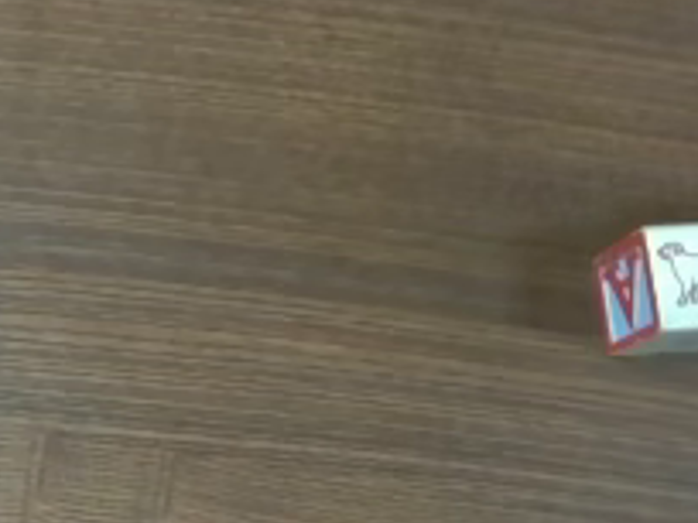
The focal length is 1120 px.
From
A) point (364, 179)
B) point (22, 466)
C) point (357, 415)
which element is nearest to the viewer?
point (22, 466)

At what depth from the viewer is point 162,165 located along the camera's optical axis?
0.335 metres

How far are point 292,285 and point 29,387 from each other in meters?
0.083

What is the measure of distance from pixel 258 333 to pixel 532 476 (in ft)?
0.285

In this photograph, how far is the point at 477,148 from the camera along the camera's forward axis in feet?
1.182

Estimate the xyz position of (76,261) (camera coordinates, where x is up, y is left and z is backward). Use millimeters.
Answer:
(1, 79, -319)

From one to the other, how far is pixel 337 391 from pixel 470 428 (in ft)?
0.129

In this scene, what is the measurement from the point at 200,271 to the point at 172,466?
58 mm

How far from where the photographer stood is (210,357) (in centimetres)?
32.0

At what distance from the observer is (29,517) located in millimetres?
292

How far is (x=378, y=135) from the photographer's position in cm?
35.4

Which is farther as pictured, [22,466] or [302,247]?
[302,247]

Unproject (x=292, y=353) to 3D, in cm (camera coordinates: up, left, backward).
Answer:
(-2.7, 1.7, -32.6)

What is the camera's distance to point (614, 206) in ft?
1.195

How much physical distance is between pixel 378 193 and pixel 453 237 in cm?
2.6

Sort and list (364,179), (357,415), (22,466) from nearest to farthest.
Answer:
1. (22,466)
2. (357,415)
3. (364,179)

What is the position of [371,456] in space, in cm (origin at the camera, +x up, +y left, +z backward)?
(-5.5, -0.5, -32.1)

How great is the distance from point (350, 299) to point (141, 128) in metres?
0.081

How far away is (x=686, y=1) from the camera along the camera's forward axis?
393 millimetres

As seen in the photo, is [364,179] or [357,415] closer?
[357,415]

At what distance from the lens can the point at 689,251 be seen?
0.329 metres

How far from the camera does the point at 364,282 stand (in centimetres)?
33.8
